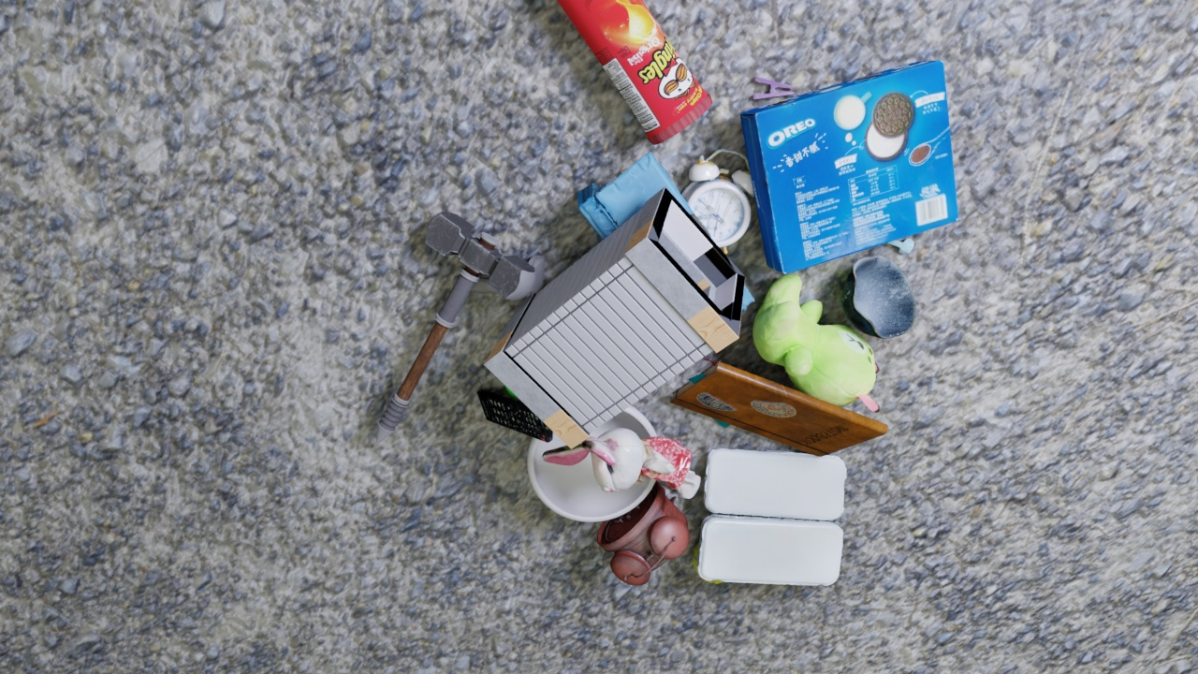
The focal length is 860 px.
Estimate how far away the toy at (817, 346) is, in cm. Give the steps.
Edge pixels: (763, 298), (878, 409)
Physical size across the view ≈ 20.3 cm
Size in the image = √((878 − 763)² + (409 − 298)²) = 160 px
Depth = focal length × physical size ÷ size in the image = 860 × 20.3 ÷ 160 = 109.1 cm
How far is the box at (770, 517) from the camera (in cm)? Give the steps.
Edge pixels: (700, 531), (843, 531)
Physical size across the view ≈ 19.9 cm
Size in the image = 843 − 700 = 143 px
Depth = focal length × physical size ÷ size in the image = 860 × 19.9 ÷ 143 = 119.7 cm
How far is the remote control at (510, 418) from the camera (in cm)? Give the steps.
Edge pixels: (480, 403), (552, 431)
Physical size across the view ≈ 10.0 cm
Size in the image = √((552 − 480)² + (431 − 403)²) = 77 px
Depth = focal length × physical size ÷ size in the image = 860 × 10.0 ÷ 77 = 111.7 cm
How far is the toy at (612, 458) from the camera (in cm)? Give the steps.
Edge pixels: (543, 454), (691, 465)
Physical size across the view ≈ 18.4 cm
Size in the image = √((691 − 543)² + (465 − 454)²) = 148 px
Depth = focal length × physical size ÷ size in the image = 860 × 18.4 ÷ 148 = 106.9 cm
